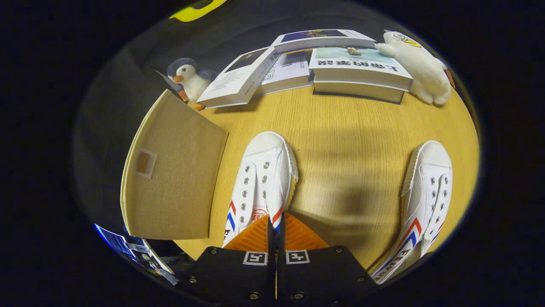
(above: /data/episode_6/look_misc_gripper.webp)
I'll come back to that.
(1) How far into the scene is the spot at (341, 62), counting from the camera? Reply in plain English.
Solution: Approximately 15.1 centimetres.
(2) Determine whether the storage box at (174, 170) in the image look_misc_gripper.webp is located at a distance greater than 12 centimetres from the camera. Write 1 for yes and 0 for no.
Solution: 1
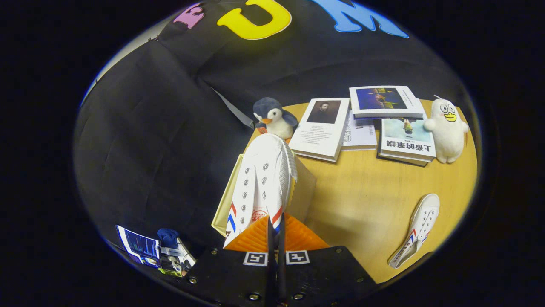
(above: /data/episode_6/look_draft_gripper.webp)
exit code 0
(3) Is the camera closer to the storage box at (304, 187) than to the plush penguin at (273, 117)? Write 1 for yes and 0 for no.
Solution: 1
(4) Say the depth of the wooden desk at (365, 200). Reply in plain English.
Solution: The depth is 31.1 centimetres.
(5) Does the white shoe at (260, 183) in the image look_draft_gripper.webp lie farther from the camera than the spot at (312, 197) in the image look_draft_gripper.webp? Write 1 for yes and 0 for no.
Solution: 0
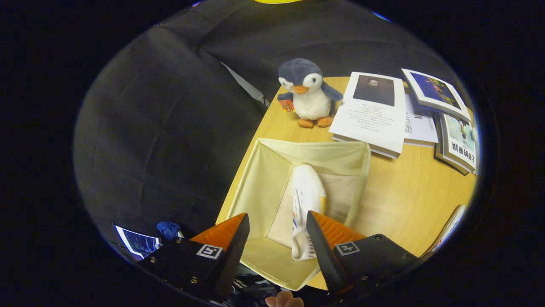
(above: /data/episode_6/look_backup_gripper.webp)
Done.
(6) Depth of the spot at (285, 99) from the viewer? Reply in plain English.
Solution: 38.4 centimetres.
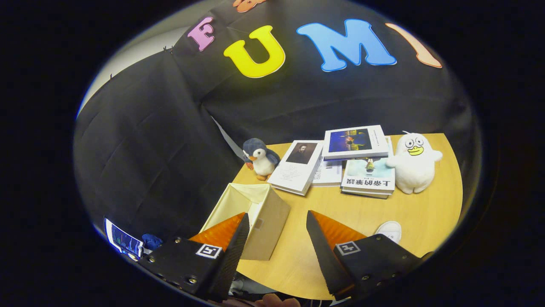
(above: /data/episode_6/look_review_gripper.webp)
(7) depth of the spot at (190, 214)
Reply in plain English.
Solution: About 90.5 centimetres from the camera.
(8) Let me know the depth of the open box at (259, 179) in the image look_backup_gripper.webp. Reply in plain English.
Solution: About 28.6 centimetres.
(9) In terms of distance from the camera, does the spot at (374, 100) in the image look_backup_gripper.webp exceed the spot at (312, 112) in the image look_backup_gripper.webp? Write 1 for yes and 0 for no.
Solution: 0
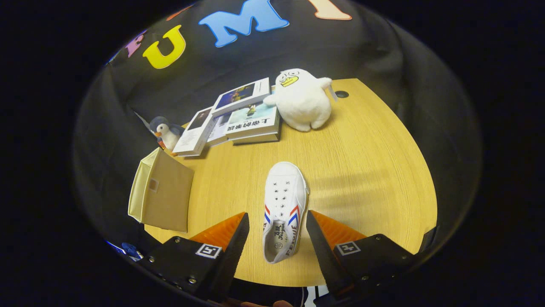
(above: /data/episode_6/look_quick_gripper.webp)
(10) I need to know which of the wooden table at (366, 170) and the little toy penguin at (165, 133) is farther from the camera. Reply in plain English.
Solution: The little toy penguin, by depth.
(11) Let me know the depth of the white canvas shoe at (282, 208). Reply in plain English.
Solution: I'd say 24.1 centimetres.
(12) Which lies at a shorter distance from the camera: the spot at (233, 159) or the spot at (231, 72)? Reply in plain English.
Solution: Closer: the spot at (233, 159)
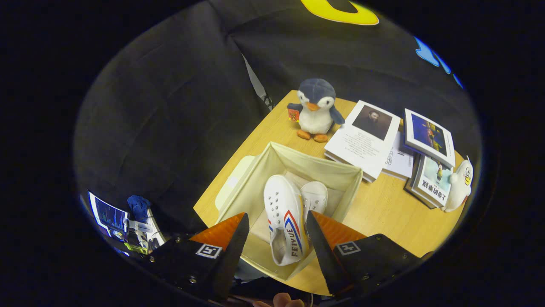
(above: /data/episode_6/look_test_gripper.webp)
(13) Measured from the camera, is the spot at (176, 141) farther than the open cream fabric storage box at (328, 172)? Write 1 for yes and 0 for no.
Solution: 1
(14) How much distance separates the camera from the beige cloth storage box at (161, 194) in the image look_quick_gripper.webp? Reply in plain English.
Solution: That's 29.4 centimetres.
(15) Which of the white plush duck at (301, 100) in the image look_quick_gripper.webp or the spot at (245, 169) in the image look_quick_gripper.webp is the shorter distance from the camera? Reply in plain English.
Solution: Going with the white plush duck at (301, 100) in the image look_quick_gripper.webp.
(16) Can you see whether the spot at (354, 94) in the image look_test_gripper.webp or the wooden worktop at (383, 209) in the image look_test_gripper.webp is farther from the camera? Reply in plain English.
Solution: Probably the spot at (354, 94) in the image look_test_gripper.webp.
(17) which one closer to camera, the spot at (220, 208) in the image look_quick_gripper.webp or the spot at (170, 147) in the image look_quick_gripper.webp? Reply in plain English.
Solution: It looks like the spot at (220, 208) in the image look_quick_gripper.webp is nearer.
